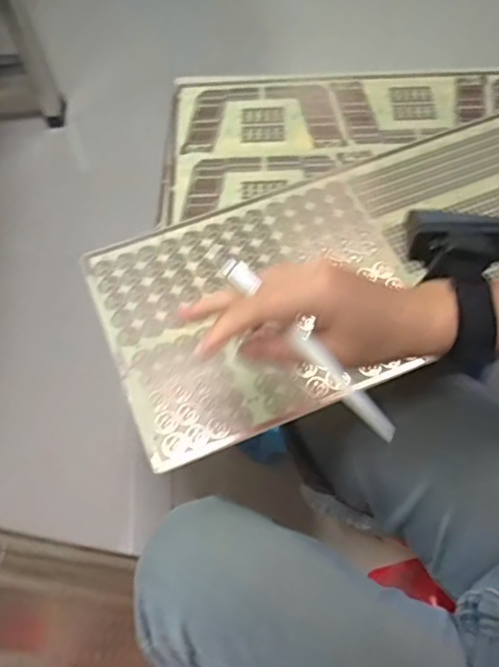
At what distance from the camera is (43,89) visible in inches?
48.58

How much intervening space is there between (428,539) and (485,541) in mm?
55

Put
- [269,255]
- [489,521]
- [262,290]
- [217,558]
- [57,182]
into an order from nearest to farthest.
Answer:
1. [262,290]
2. [217,558]
3. [489,521]
4. [269,255]
5. [57,182]

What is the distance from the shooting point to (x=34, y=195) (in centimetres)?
135.1

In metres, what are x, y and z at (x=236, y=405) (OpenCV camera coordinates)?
(-0.011, 0.059, 0.486)

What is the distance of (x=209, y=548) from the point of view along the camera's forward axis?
454 mm

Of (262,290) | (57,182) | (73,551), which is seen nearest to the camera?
(262,290)

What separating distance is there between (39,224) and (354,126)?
0.955m

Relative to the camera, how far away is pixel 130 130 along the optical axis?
1.410 m

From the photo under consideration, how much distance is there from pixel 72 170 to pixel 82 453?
2.185 ft

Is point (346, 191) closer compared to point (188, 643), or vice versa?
point (188, 643)

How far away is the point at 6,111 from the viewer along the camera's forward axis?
1245 millimetres

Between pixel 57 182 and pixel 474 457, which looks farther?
pixel 57 182

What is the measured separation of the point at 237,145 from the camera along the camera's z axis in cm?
62.7

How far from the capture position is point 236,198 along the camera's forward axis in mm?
593

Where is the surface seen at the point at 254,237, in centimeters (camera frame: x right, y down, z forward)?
(0.4, -9.1, 56.8)

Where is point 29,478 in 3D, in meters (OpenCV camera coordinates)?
(-0.510, 0.336, 1.384)

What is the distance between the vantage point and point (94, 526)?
1.436 meters

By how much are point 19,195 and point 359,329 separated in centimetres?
118.6

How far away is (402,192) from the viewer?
584mm

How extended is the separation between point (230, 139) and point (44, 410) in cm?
100.7

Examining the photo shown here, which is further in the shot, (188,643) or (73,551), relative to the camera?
(73,551)

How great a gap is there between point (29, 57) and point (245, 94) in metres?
0.721
